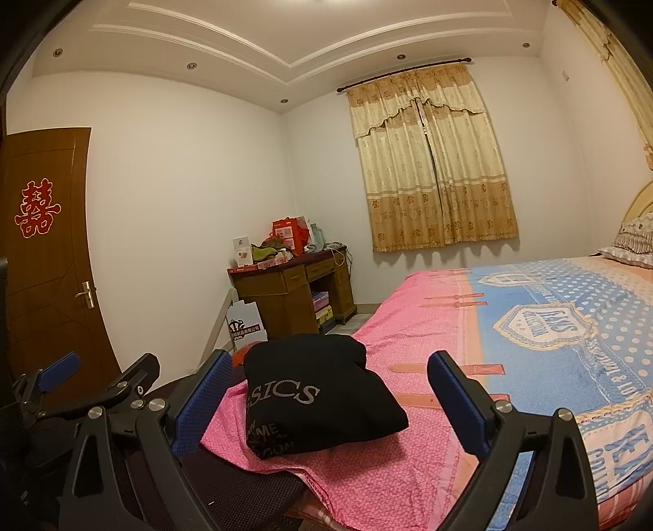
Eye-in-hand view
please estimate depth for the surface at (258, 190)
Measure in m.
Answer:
approximately 2.351 m
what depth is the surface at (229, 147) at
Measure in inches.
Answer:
approximately 79.3 in
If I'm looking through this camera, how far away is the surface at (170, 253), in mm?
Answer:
approximately 1534 mm
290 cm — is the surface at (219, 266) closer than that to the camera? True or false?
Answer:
true
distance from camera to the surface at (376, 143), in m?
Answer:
approximately 2.232 m
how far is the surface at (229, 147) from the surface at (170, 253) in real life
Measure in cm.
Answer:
approximately 119.6 cm
